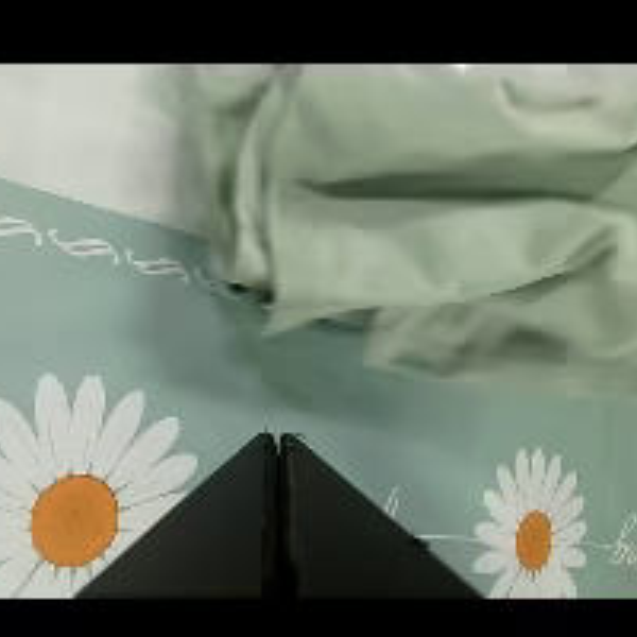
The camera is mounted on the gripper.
spatial distance the surface at (609, 460) to the surface at (635, 466) = 3.5 cm
spatial distance the surface at (119, 485) to the surface at (192, 358) = 6.5 cm
spatial distance the surface at (179, 106) to the surface at (135, 492) = 17.3 cm
the surface at (122, 234) depth = 32.8 cm
depth reading for the surface at (635, 466) = 57.2 cm
